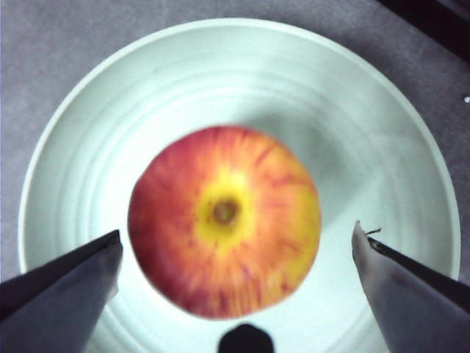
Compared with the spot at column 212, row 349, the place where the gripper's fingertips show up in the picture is higher.
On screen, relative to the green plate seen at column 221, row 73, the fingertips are lower.
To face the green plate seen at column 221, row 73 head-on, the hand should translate 0 inches left and 2 inches up.
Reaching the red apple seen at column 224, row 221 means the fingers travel 0 inches left, 1 inch up and 1 inch back.
